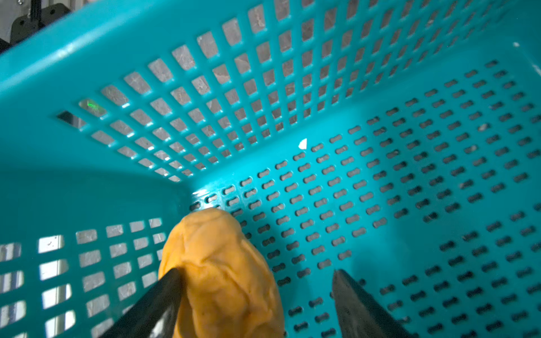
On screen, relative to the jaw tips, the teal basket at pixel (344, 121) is higher.
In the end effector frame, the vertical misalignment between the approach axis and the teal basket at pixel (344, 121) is 5 cm up.
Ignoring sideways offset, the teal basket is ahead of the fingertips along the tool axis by 8 cm.
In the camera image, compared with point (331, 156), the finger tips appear lower.
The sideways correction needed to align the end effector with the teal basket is 6 cm right.
